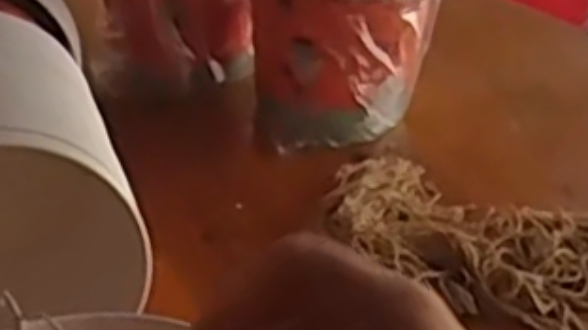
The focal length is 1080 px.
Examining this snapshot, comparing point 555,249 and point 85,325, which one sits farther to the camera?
point 555,249

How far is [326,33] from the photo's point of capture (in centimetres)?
87.4

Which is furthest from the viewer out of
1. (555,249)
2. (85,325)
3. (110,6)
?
(110,6)

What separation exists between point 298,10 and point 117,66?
202mm

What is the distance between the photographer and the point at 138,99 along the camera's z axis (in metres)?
0.961

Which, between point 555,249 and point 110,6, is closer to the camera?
point 555,249

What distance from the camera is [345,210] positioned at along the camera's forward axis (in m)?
0.760

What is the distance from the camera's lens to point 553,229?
2.475ft

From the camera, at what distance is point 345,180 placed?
0.813m

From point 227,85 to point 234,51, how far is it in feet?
0.105

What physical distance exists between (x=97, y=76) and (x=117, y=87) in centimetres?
2.8

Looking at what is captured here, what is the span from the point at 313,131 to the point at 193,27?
14.2cm

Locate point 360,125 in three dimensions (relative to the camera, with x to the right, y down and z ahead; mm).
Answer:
(56, -33, 913)

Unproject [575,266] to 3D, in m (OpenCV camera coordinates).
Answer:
(0.191, 0.069, 0.736)

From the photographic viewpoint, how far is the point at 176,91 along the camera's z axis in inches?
37.97

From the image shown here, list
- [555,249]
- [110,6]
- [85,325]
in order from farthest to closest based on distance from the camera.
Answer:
[110,6] > [555,249] > [85,325]

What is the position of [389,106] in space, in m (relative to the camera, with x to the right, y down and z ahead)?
(0.081, -0.050, 0.924)

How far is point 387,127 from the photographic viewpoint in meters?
0.928

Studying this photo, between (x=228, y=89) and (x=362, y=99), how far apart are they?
0.485 ft

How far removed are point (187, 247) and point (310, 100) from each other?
8.85 inches

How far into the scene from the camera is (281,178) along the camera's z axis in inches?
34.57

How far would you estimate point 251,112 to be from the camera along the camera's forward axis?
0.998 metres
